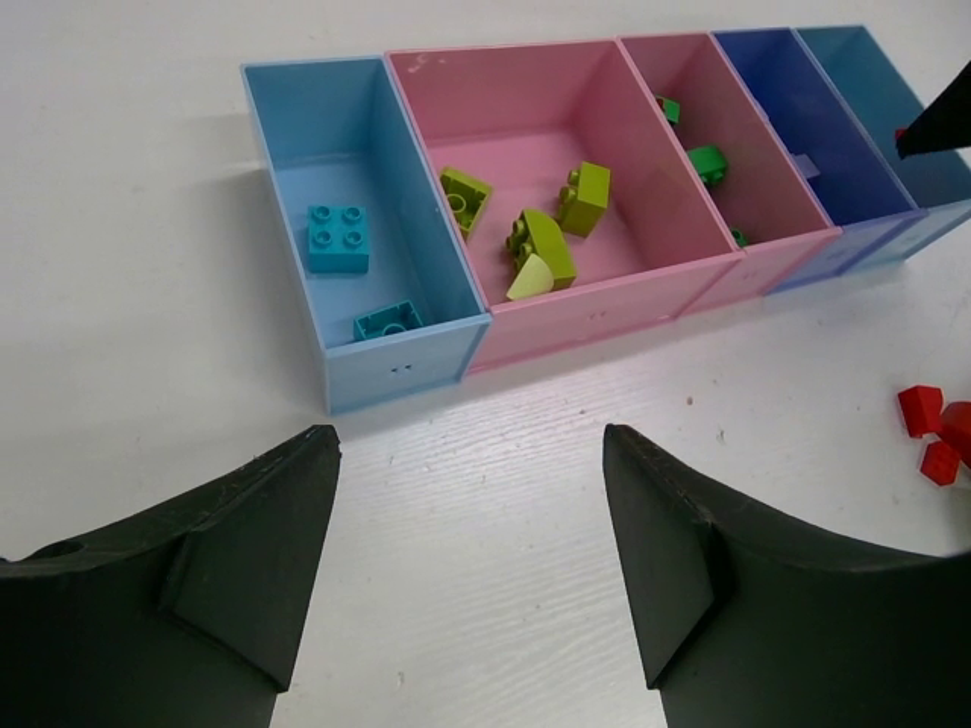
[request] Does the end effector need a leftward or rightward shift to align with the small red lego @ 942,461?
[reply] right
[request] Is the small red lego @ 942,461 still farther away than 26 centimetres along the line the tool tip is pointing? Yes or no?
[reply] no
